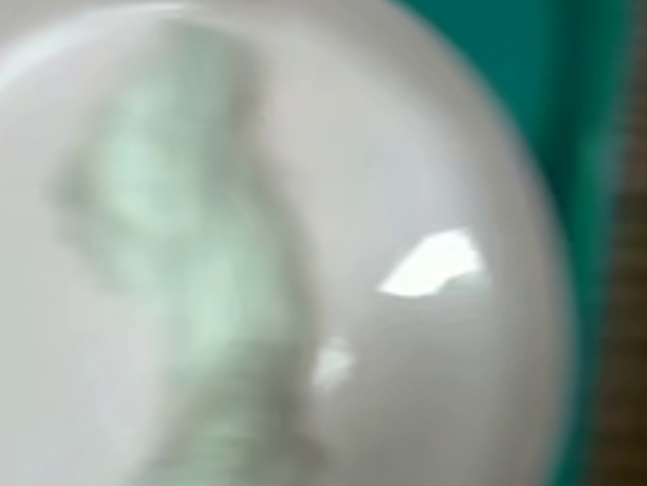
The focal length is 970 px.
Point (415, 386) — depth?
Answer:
22.1 centimetres
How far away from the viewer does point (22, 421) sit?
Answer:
23.3 centimetres
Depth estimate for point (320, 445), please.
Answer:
22.4 centimetres
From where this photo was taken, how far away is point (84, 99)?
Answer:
23.1 centimetres
